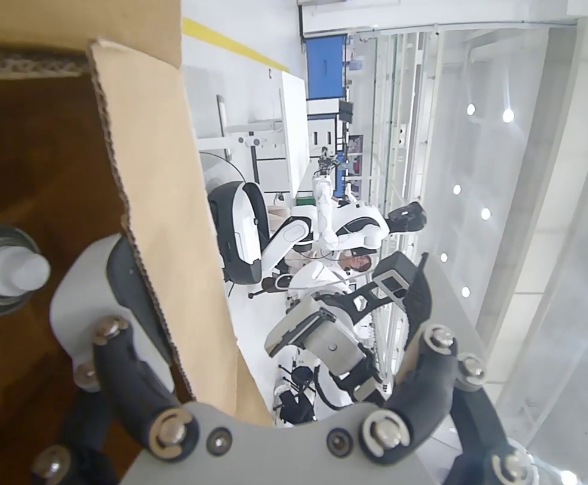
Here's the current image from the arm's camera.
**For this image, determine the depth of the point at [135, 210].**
10.2cm.

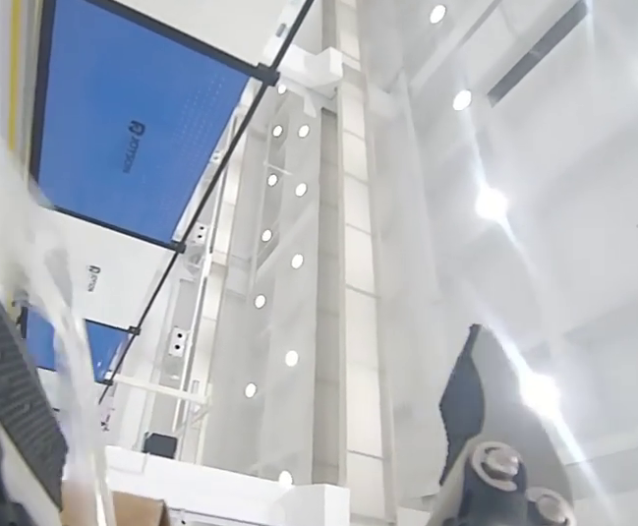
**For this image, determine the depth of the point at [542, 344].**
499.3cm.

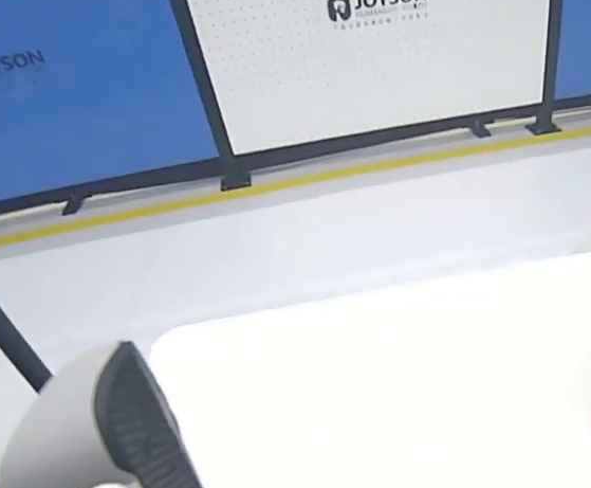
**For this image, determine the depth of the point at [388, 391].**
39.3cm.

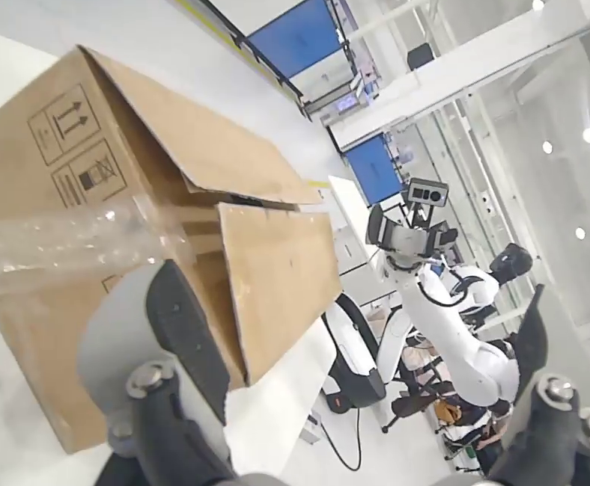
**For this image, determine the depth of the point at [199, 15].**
344.0cm.

